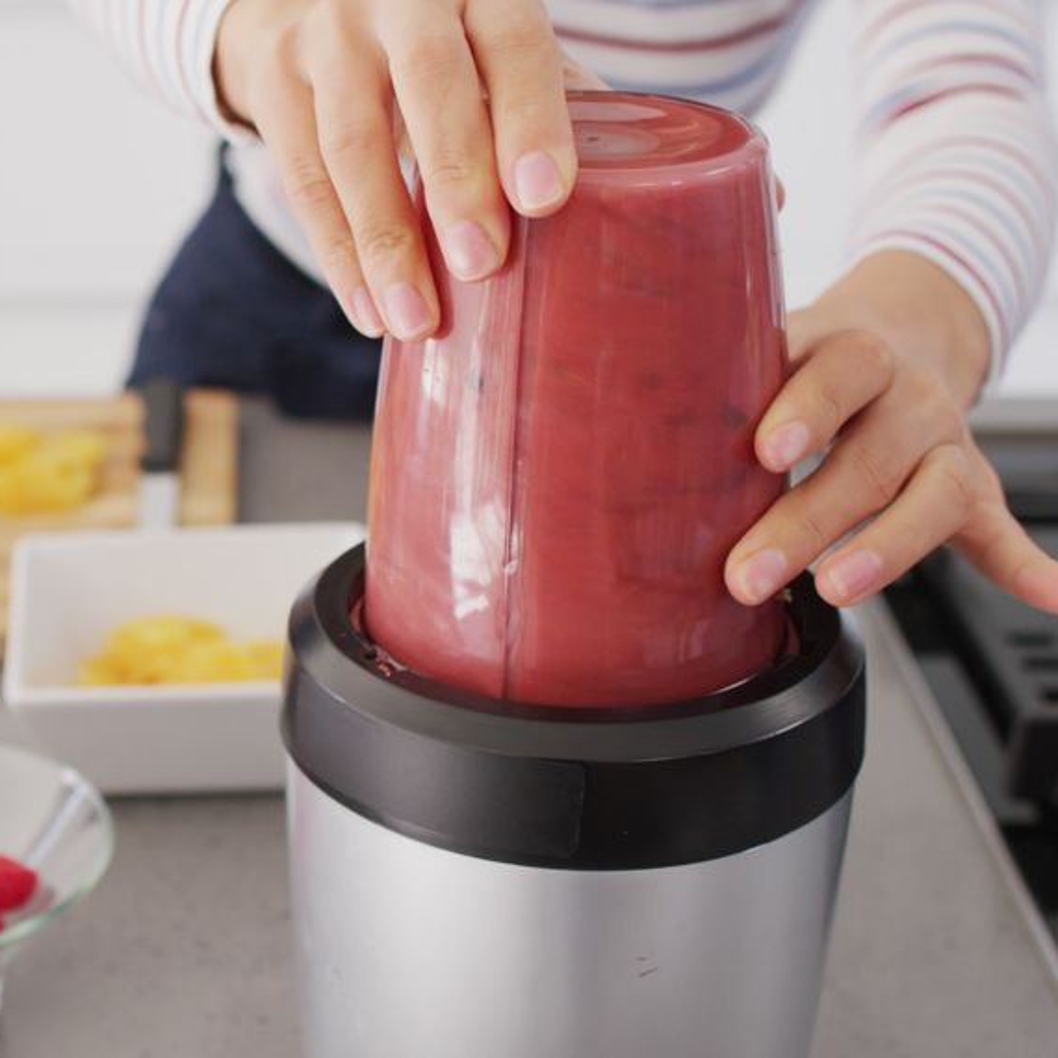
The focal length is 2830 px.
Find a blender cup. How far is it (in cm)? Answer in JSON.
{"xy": [591, 431], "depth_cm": 64.9}
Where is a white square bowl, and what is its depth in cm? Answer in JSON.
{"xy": [145, 587], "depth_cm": 95.0}
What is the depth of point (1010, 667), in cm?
87.9
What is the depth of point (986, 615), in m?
0.912
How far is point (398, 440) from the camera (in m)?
0.672
